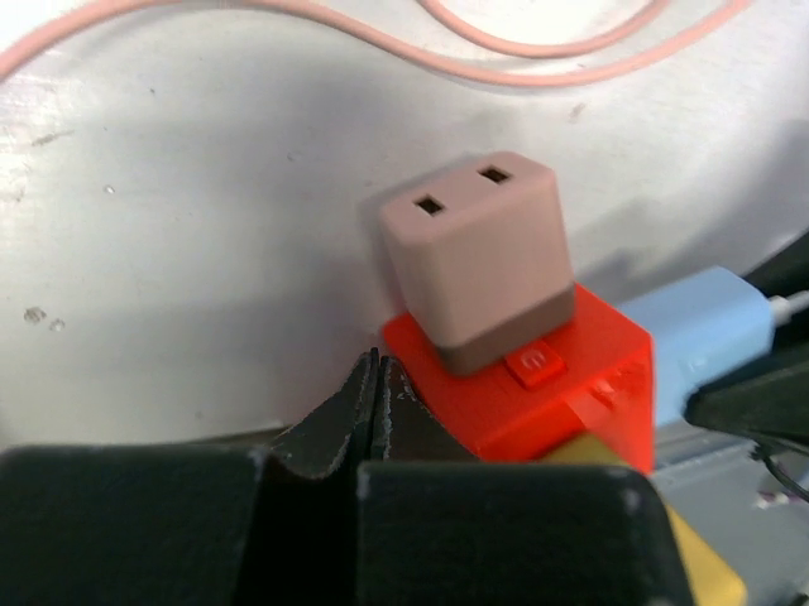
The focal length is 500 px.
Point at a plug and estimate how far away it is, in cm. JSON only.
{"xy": [475, 240], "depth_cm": 11.0}
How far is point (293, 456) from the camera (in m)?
0.07
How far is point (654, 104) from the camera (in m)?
0.17
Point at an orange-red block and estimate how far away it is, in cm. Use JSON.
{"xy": [579, 379], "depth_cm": 11.9}
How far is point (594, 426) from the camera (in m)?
0.13
